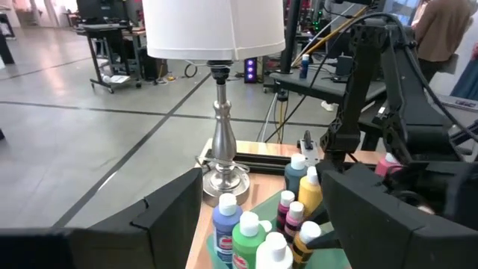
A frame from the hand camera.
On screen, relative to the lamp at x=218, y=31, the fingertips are lower.
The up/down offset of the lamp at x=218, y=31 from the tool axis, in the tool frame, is 80 mm up.
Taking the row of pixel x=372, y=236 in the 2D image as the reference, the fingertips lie above it.
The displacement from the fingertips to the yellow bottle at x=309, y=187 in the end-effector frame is 116 mm to the right, 186 mm down and 293 mm forward.
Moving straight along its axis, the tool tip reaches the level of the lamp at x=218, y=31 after 279 mm.
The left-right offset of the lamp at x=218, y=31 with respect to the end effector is 44 mm to the left.
